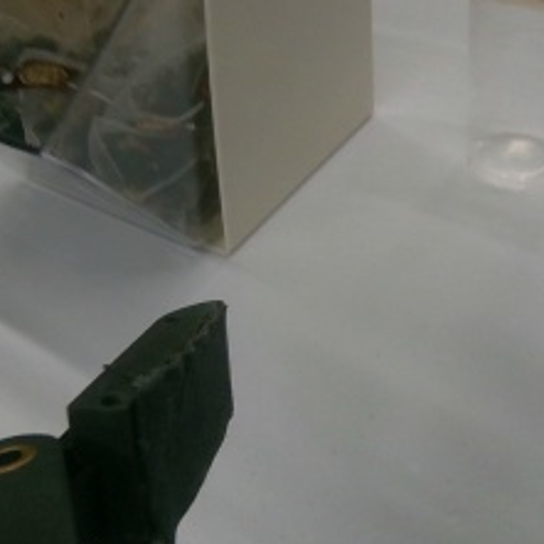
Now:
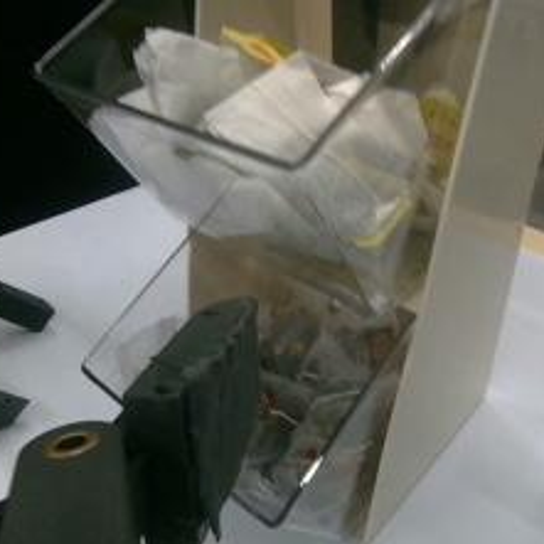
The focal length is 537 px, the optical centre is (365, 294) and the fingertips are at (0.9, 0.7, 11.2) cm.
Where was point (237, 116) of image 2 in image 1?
out of view
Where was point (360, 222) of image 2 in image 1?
out of view
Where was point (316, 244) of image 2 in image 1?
out of view
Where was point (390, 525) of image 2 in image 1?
[259, 234]
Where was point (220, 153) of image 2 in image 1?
out of view
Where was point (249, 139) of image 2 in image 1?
out of view
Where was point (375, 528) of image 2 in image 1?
[238, 234]
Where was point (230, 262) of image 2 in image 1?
out of view
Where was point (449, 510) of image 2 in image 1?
[331, 215]
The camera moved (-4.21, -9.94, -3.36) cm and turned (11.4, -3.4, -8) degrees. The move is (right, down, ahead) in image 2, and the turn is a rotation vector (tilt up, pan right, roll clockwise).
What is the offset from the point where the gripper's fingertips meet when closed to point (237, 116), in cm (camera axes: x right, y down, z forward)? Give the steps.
Same point in image 1: out of view, so can't triangulate
Depth ≈ 16.6 cm
Right of the camera = (x − centre x) × depth / focal length = (237 − 365) × 16.6 / 537 = -4.0 cm
Down from the camera = (y − centre y) × depth / focal length = (116 − 294) × 16.6 / 537 = -5.5 cm
Offset = (right, down, depth) − fingertips = (-4.0, -5.5, 16.6) − (0.9, 0.7, 11.2) = (-4.9, -6.2, 5.4) cm
Is that point where the fingertips would close? no
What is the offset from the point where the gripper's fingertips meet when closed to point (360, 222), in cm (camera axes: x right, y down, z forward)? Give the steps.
Same point in image 1: out of view, so can't triangulate
Depth ≈ 16.6 cm
Right of the camera = (x − centre x) × depth / focal length = (360 − 365) × 16.6 / 537 = -0.2 cm
Down from the camera = (y − centre y) × depth / focal length = (222 − 294) × 16.6 / 537 = -2.2 cm
Offset = (right, down, depth) − fingertips = (-0.2, -2.2, 16.6) − (0.9, 0.7, 11.2) = (-1.1, -2.9, 5.4) cm
Is that point where the fingertips would close? no
